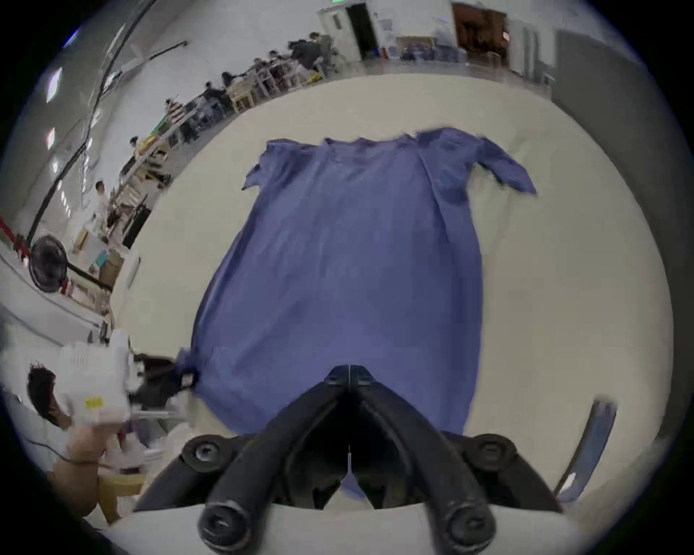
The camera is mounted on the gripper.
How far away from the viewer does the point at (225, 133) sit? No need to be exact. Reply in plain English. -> The estimated depth of the point at (225, 133) from the camera is 82 centimetres.
